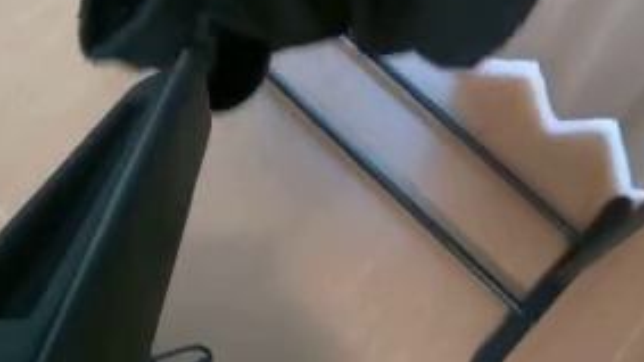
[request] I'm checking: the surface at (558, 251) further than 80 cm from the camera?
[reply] yes
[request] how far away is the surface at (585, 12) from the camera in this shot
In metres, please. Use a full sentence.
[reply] From the lens, the surface at (585, 12) is about 1.082 m away.
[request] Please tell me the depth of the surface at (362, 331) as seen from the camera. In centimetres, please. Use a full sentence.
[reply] From where the picture was taken, the surface at (362, 331) is about 124.2 cm away.
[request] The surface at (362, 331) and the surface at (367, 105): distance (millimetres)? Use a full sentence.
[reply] The straight-line distance between the surface at (362, 331) and the surface at (367, 105) is 407 mm.
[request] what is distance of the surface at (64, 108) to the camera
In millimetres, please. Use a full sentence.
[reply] Along the camera's viewing axis, the surface at (64, 108) is 1370 mm out.
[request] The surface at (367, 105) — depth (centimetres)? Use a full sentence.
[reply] The surface at (367, 105) lies at roughly 137.0 cm from the camera.
